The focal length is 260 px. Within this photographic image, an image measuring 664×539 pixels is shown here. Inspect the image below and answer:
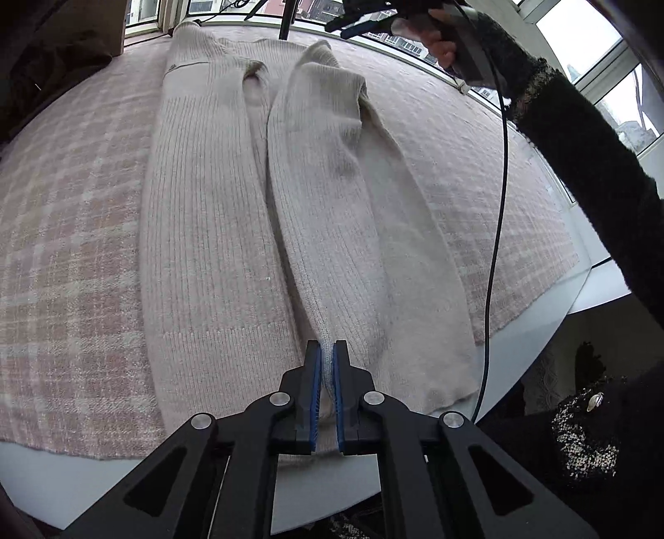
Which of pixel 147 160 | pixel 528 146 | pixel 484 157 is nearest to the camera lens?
pixel 147 160

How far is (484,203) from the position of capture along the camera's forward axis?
330 mm

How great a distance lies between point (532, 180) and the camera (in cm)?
57.1

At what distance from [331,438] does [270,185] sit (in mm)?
193

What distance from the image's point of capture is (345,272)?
17.7 centimetres

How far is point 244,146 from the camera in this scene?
0.204 metres

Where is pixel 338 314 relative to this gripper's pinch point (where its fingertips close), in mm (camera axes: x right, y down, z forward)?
(6, -14, 29)

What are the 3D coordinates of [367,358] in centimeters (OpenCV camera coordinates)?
(2.4, 4.9, 15.3)

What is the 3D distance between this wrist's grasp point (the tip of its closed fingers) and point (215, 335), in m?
0.070

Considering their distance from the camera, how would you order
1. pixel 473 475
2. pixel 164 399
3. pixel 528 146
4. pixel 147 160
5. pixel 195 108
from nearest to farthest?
pixel 473 475, pixel 164 399, pixel 147 160, pixel 195 108, pixel 528 146

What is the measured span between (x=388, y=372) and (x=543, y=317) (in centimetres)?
33.5

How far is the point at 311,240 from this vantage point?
0.592 ft

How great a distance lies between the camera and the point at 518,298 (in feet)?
0.932

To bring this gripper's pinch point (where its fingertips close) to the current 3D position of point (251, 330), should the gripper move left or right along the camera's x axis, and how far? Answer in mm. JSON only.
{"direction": "left", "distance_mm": 48}

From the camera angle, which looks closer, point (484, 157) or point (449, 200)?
point (449, 200)

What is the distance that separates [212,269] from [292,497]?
6.46 inches

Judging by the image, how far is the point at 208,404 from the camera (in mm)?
125

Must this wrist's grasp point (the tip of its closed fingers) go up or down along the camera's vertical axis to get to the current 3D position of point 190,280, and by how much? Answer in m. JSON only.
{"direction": "up", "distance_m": 0.035}

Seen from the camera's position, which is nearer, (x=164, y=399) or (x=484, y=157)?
(x=164, y=399)

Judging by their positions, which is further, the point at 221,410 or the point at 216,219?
the point at 216,219

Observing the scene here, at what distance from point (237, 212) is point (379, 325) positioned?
13.2 cm

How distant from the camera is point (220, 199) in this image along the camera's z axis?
17.7 centimetres

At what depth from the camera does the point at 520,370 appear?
241 millimetres

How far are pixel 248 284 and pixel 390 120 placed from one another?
0.314m

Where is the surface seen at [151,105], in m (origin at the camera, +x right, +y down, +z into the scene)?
(-0.197, -0.195, 0.181)

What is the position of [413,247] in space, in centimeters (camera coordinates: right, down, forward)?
(8.0, -3.1, 23.3)
